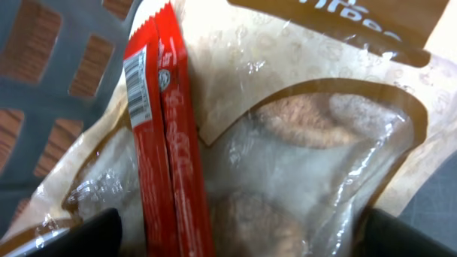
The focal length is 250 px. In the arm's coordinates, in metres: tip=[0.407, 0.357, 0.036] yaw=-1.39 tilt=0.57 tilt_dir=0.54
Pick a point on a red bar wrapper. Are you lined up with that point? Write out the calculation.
Red bar wrapper: at (161, 191)
Spot straight below the gripper: (238, 222)
Gap right in the image ≈ -0.019 m
Gap up in the image ≈ 0.015 m
Image right, in the arm's axes = (cos(yaw), sin(yaw)) = (cos(-1.39), sin(-1.39)) = (0.180, -0.984)
Image up, in the arm's axes = (-sin(yaw), cos(yaw)) = (0.984, 0.180)
Move = gap right × image right + gap up × image up = -0.019 × (0.180, -0.984) + 0.015 × (0.984, 0.180) = (0.011, 0.021) m
Target = tip + move = (0.407, 0.357) + (0.011, 0.021) = (0.418, 0.378) m
Length of the move = √(0.011² + 0.021²) = 0.024 m
Lined up (within 0.02 m)? 0.024 ≥ 0.02, so no
